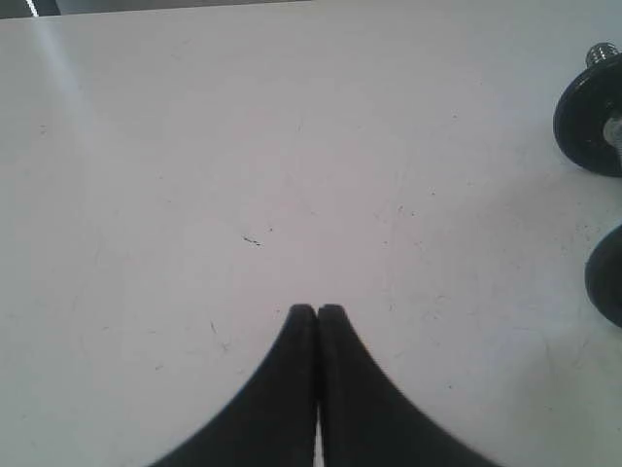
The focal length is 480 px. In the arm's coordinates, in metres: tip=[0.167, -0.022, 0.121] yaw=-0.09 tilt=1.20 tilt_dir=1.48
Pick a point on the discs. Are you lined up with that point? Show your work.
Discs: at (590, 119)
Spot straight below the gripper: below the picture
Error right in the picture ≈ 0.193 m
Error up in the picture ≈ 0.224 m
Picture right, in the arm's axes = (cos(yaw), sin(yaw)) = (cos(-0.09), sin(-0.09)) = (0.996, -0.090)
Picture up, in the arm's axes = (-sin(yaw), cos(yaw)) = (0.090, 0.996)
Move = error right × picture right + error up × picture up = 0.193 × (0.996, -0.090) + 0.224 × (0.090, 0.996) = (0.212, 0.206) m
Goal = tip + move = (0.167, -0.022) + (0.212, 0.206) = (0.379, 0.184) m
Distance to move = √(0.212² + 0.206²) = 0.296 m
Lined up (within 0.02 m)? 0.296 ≥ 0.02, so no
